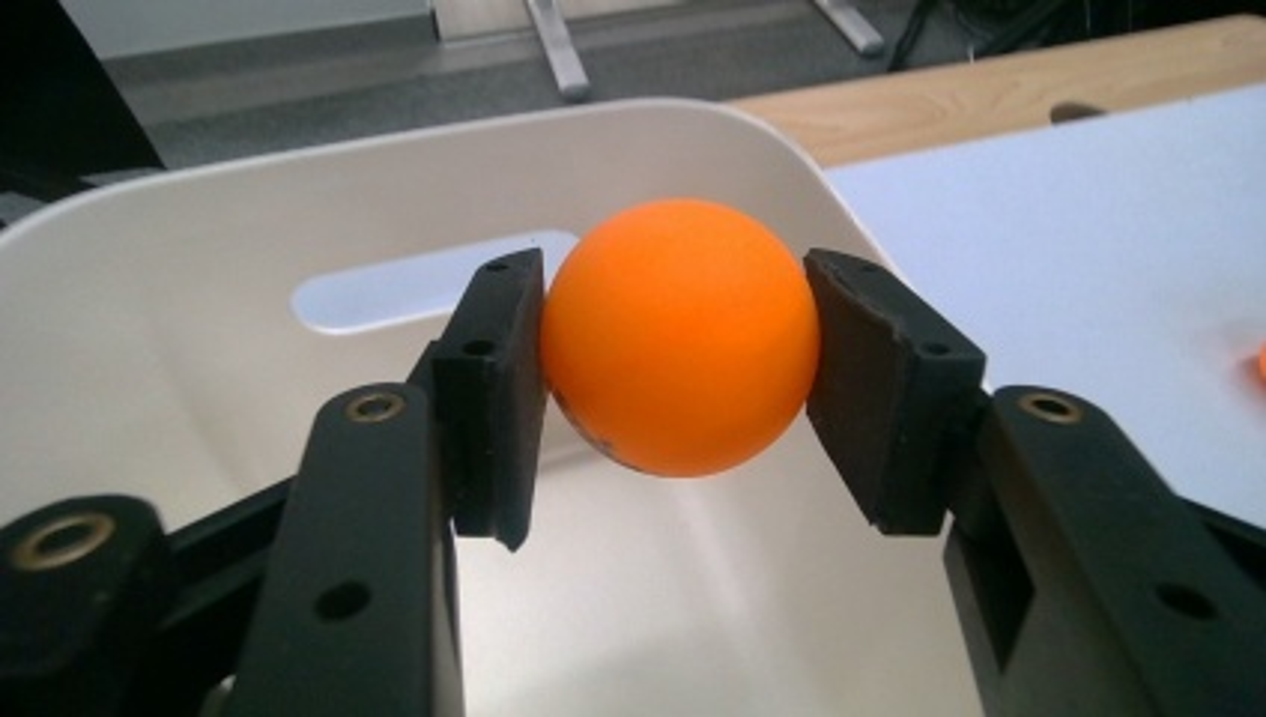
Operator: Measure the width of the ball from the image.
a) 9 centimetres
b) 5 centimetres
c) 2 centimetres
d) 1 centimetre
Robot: b)
